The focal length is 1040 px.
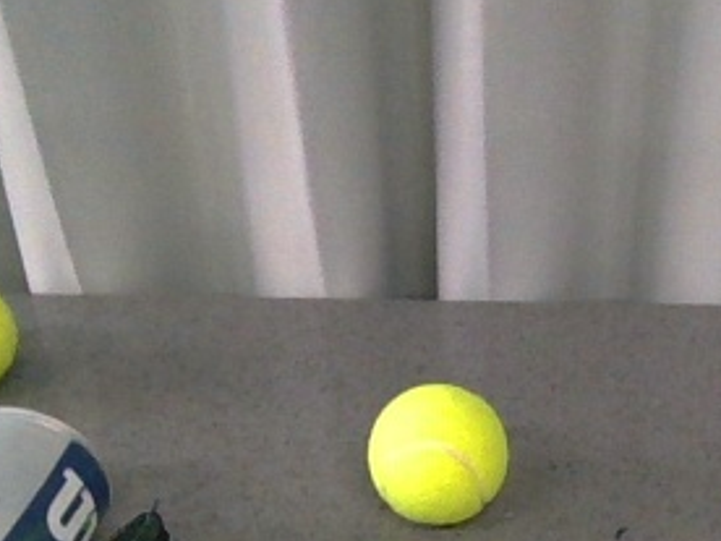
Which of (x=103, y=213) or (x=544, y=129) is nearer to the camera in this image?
(x=544, y=129)

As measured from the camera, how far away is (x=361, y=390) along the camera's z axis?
618mm

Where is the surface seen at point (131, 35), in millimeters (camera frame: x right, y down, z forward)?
(-139, -145, 676)

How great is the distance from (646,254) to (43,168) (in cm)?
40.1

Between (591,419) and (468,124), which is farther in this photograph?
(468,124)

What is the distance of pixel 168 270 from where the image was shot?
0.762 metres

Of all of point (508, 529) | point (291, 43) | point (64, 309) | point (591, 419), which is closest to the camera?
point (508, 529)

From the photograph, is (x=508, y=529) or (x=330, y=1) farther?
(x=330, y=1)

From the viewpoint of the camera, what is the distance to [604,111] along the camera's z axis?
665mm

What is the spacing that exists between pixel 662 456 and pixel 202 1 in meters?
0.384

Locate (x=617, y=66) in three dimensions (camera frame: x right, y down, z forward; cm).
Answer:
(16.3, -12.9, 65.0)

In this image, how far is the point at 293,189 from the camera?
0.682 m

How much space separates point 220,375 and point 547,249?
0.754ft

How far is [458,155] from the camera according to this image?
0.657 metres

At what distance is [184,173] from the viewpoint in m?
0.728

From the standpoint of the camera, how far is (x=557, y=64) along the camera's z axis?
2.086 feet

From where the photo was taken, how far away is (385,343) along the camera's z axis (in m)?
0.662

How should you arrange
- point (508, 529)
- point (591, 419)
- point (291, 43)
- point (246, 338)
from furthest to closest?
point (246, 338)
point (291, 43)
point (591, 419)
point (508, 529)

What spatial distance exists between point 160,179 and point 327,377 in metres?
0.195

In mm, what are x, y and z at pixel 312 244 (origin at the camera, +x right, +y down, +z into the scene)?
(-30, -17, 700)

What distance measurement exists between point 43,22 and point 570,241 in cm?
35.5

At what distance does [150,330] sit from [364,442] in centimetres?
19.4

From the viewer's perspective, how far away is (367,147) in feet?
2.234
